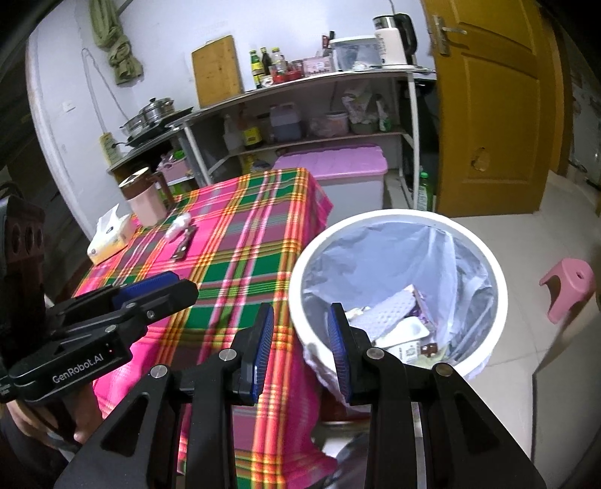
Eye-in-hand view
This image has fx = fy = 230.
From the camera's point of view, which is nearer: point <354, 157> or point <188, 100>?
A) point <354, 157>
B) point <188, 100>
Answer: A) point <354, 157>
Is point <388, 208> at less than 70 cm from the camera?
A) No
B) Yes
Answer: A) No
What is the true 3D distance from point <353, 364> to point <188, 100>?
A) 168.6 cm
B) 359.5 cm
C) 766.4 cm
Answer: A) 168.6 cm
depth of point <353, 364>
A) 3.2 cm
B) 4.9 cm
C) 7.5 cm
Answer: C) 7.5 cm
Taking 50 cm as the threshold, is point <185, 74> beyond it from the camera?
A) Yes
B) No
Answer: A) Yes
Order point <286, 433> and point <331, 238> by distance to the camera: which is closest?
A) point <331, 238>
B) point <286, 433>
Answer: B) point <286, 433>
